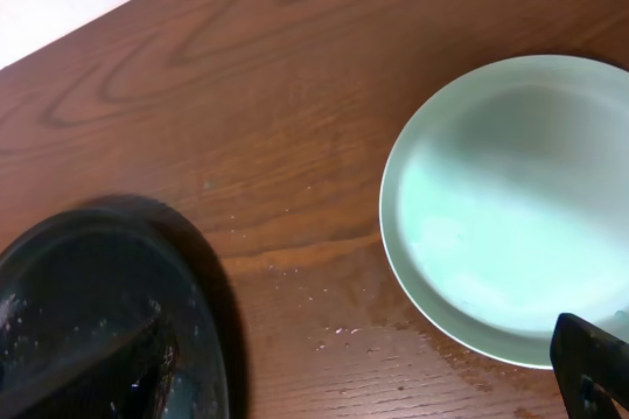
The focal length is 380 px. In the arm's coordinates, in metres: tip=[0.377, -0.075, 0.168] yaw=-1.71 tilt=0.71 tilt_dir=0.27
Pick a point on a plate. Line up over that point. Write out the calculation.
Plate: at (554, 214)
Going straight down, the gripper lands at: (441, 313)
Error right in the image ~ 0.073 m
Error up in the image ~ 0.062 m
Image right, in the arm's axes = (cos(yaw), sin(yaw)) = (cos(-1.71), sin(-1.71)) = (-0.139, -0.990)
Image up, in the arm's axes = (-sin(yaw), cos(yaw)) = (0.990, -0.139)
Move = error right * image right + error up * image up = 0.073 * (-0.139, -0.990) + 0.062 * (0.990, -0.139) = (0.051, -0.081) m
Target = tip + move = (0.377, -0.075) + (0.051, -0.081) = (0.428, -0.156) m
Length of the move = sqrt(0.051**2 + (-0.081)**2) = 0.096 m
Already lined up (within 0.02 m)? 0.096 >= 0.02, so no
